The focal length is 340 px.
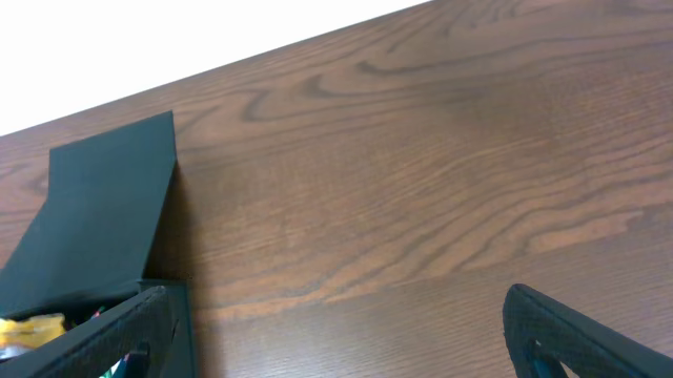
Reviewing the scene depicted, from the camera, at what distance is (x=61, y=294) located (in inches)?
13.87

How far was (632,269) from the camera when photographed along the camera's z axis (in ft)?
1.095

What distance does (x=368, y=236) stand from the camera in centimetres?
38.9

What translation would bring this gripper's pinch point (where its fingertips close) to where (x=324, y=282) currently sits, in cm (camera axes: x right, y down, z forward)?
(-1.0, 7.3, 28.8)

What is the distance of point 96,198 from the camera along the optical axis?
45.2cm

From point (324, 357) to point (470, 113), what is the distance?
1.062 feet

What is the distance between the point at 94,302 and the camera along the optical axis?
14.36 inches

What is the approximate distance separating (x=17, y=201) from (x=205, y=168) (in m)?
0.298

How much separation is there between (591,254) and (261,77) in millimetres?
446

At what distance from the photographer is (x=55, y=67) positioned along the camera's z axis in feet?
1.503

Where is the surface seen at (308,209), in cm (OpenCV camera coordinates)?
(-3.0, 2.7, 41.0)

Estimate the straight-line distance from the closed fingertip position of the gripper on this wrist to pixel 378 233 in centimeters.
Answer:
29.8

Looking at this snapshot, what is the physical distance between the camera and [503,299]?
347 mm

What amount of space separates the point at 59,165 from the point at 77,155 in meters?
0.030

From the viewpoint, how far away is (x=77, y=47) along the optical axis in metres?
0.439

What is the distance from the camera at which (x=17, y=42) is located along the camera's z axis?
42.4 cm

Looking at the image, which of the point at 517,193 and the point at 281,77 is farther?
the point at 281,77

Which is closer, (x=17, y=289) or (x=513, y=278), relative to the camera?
(x=513, y=278)

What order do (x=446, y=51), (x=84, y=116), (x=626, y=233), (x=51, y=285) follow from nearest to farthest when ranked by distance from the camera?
(x=626, y=233)
(x=51, y=285)
(x=446, y=51)
(x=84, y=116)

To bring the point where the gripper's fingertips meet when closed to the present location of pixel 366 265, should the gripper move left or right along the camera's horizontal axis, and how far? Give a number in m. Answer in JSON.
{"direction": "right", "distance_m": 0.037}

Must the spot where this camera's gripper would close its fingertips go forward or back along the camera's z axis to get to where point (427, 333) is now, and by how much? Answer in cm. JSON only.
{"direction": "forward", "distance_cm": 25.6}

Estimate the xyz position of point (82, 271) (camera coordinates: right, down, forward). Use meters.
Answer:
(-0.272, 0.091, 0.367)

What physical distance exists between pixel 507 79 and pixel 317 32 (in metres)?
0.258

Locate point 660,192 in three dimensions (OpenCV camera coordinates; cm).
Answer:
(33.7, 0.5, 34.8)

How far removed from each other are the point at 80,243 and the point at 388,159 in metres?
0.380

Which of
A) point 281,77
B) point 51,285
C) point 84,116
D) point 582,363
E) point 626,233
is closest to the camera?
point 582,363

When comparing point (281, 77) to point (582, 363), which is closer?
point (582, 363)
